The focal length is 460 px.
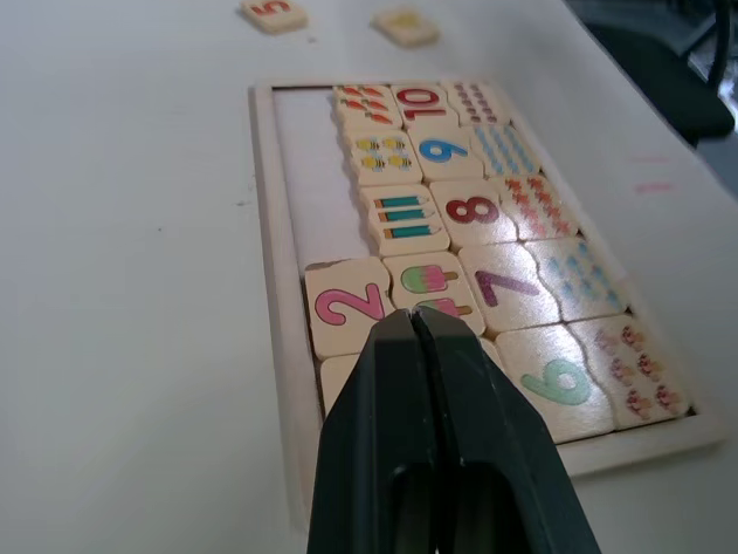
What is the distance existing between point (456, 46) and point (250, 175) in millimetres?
164

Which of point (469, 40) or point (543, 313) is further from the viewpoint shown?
point (469, 40)

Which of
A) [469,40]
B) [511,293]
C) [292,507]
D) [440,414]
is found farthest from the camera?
[469,40]

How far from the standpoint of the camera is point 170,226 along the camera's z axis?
18.9 cm

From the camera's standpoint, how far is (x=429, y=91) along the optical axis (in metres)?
0.251

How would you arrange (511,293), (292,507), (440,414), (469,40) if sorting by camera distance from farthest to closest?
1. (469,40)
2. (511,293)
3. (292,507)
4. (440,414)

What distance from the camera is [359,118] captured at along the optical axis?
0.753 feet

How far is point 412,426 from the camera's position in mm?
62

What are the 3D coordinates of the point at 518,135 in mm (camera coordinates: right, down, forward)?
(77, -73, 235)

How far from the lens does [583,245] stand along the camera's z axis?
0.192 meters

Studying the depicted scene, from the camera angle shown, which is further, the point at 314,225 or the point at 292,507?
the point at 314,225

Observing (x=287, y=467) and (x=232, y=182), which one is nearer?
(x=287, y=467)

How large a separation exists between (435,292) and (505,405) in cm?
10.3

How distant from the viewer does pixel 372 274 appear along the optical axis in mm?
174

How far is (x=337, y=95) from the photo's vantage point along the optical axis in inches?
9.42

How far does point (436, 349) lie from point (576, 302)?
11.9cm

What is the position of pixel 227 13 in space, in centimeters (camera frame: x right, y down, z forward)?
(-9.1, -16.9, 29.2)

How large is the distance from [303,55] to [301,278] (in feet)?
0.524

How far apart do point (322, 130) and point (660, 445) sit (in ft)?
0.623

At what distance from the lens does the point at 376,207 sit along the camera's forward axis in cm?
19.3

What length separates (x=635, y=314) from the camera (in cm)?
17.5

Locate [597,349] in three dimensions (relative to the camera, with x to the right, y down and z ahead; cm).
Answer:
(8.1, 2.6, 16.3)

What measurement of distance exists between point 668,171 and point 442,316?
203 millimetres
